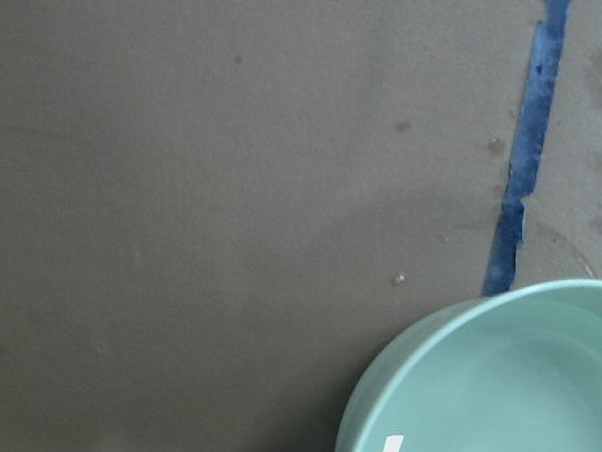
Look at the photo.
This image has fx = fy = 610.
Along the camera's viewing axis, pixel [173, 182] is 17.0 cm out.
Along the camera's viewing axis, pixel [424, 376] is 18.0 cm out.
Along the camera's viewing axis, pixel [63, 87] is 16.4 cm out.
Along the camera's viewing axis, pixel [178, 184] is 17.0 cm out.
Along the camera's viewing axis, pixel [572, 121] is 19.2 cm out.
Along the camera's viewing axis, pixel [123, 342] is 16.8 cm out.
